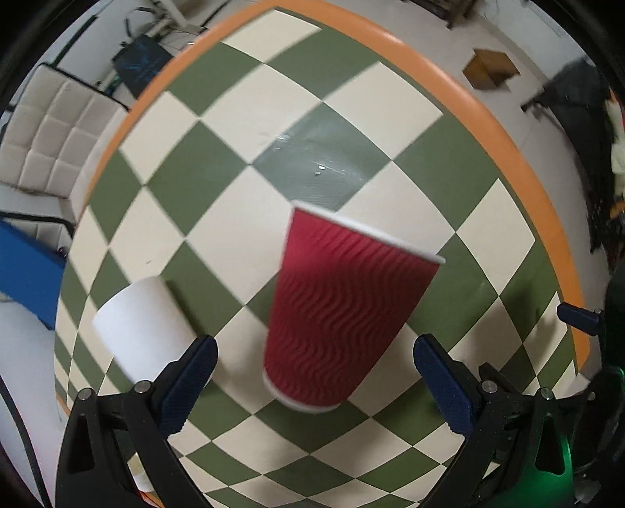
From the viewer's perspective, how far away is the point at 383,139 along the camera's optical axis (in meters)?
0.17

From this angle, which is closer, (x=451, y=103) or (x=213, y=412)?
(x=451, y=103)

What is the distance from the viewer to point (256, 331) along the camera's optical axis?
0.19m

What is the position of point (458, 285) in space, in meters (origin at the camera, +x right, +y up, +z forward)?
(0.121, -0.016, 0.177)

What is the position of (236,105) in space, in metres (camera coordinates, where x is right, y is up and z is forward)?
(-0.071, 0.145, 0.173)

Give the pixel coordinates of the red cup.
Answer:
[344,313]

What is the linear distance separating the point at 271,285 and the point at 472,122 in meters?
0.24

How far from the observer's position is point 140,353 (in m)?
0.13

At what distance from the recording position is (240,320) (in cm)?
19.1

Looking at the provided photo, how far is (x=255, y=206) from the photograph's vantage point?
0.18m

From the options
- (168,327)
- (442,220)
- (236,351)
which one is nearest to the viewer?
(168,327)

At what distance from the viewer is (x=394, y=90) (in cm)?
16.4

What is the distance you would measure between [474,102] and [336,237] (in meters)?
0.22

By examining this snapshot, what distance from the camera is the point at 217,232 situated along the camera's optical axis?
0.606 ft

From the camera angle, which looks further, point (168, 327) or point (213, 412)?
point (213, 412)

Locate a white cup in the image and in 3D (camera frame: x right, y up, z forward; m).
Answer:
[145, 332], at (-0.121, -0.047, 0.136)

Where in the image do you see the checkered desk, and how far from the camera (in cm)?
(352, 117), 17.0 cm

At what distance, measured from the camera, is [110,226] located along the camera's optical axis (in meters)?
0.19

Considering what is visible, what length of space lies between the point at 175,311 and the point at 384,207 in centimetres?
18.5

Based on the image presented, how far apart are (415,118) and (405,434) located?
30.5 centimetres
